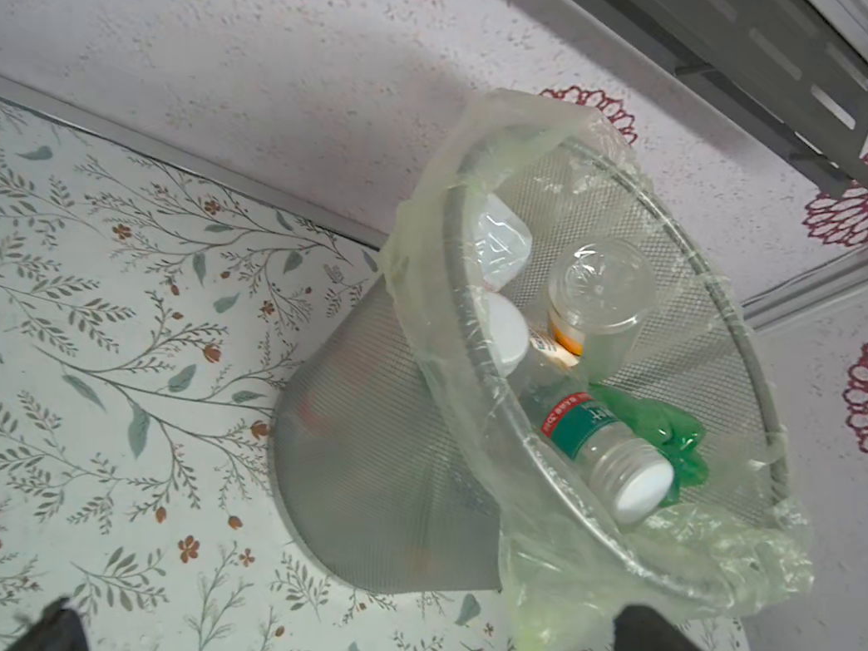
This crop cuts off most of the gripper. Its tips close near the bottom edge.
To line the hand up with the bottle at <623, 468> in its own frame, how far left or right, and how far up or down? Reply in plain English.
Go 132 mm to the right and 94 mm down.
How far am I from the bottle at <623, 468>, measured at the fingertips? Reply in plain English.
It's 221 mm.
